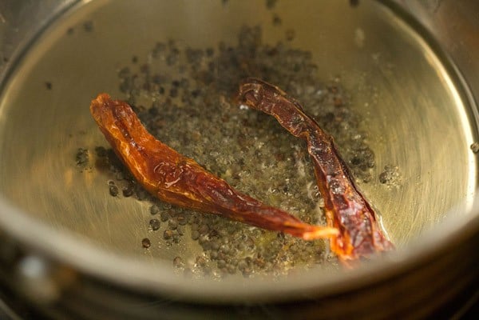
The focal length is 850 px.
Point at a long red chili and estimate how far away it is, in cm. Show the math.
Location: (186, 175)
Opposite edges: (90, 110), (334, 235)
Apparent size = sqrt((334 - 90)**2 + (235 - 110)**2) = 274 px
Actual size ~ 6.2 cm
Depth = focal length * actual size / apparent size = 850 * 6.2 / 274 = 19.2 cm
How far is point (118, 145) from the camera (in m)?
0.197
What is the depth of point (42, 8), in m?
0.234
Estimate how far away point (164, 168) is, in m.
0.193
